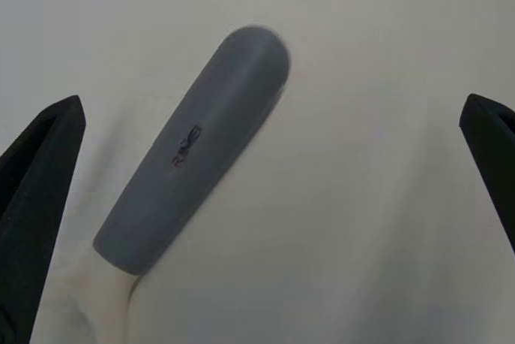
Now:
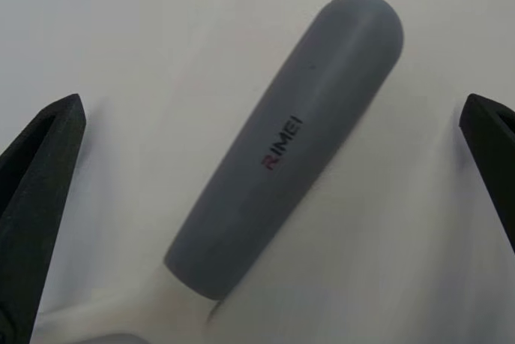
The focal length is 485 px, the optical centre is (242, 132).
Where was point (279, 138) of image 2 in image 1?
[185, 143]
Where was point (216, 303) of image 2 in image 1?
[137, 278]
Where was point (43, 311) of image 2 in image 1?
out of view
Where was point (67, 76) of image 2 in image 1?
[16, 89]
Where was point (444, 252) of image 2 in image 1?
[326, 238]
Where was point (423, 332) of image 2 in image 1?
[307, 302]
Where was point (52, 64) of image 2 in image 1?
[4, 78]
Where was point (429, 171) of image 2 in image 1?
[316, 172]
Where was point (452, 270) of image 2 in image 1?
[332, 252]
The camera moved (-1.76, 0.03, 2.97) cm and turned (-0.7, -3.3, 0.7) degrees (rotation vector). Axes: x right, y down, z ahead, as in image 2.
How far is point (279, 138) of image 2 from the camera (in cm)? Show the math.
Match in image 1: (185, 143)
Lens distortion: small
With the camera's turn undone = (185, 143) rotated by (0.7, 3.3, -0.7) degrees = (213, 138)
Shift in x = 213 − 279 = -66 px
Pixels from centre = 213 − 242 = -29 px
Depth = (focal length × move right − pixels from centre × move ahead) / shift = (485 × (-1.76) − (-29) × 2.97) / (-66) = (-853.6 − (-86.13)) / (-66) = -767.47 / (-66) = 11.6 cm
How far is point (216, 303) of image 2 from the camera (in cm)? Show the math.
Match in image 1: (137, 278)
Lens distortion: small
With the camera's turn undone = (137, 278) rotated by (0.7, 3.3, -0.7) degrees = (168, 271)
Shift in x = 168 − 216 = -48 px
Pixels from centre = 168 − 242 = -74 px
Depth = (focal length × move right − pixels from centre × move ahead) / shift = (485 × (-1.76) − (-74) × 2.97) / (-48) = (-853.6 − (-219.78)) / (-48) = -633.82 / (-48) = 13.2 cm
